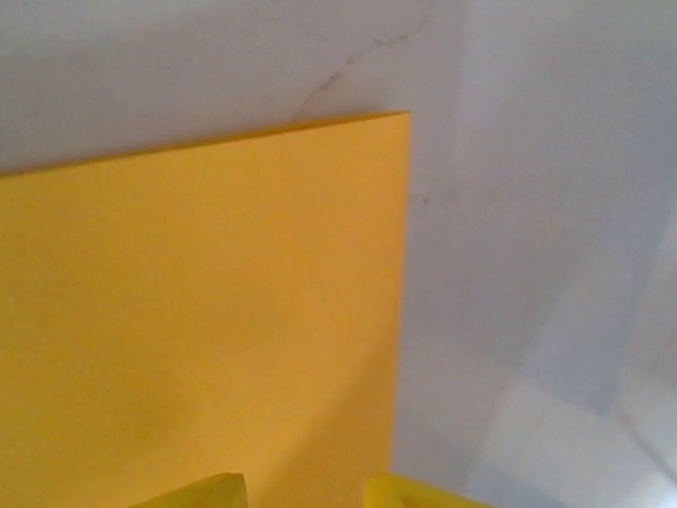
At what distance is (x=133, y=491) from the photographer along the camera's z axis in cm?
10.2

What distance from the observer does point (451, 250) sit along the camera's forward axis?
0.507 ft

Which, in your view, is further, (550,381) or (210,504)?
(550,381)

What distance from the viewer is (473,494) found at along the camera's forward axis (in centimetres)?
20.8

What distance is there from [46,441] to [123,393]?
0.013m

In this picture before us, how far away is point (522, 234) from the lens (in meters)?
0.178

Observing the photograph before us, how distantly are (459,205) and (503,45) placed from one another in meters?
0.038

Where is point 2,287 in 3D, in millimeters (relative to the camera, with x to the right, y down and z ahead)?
(-44, 4, 77)

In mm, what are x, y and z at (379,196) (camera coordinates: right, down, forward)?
(8, -12, 124)

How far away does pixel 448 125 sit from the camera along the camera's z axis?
13.9 centimetres

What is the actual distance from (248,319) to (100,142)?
0.134ft

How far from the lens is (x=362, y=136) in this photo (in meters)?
0.118

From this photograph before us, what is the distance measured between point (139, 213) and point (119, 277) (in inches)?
0.40

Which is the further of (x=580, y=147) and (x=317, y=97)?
(x=580, y=147)

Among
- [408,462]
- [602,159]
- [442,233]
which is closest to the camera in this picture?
[442,233]

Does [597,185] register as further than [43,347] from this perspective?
Yes

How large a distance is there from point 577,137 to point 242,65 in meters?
0.121

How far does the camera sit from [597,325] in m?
0.241

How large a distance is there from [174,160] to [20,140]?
0.072 feet

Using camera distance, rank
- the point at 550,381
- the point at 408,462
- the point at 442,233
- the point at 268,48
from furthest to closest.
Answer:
the point at 550,381, the point at 408,462, the point at 442,233, the point at 268,48

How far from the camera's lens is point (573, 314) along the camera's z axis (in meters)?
0.221

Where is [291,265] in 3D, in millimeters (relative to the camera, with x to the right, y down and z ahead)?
(-9, 2, 112)

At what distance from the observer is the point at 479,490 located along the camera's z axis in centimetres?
21.1
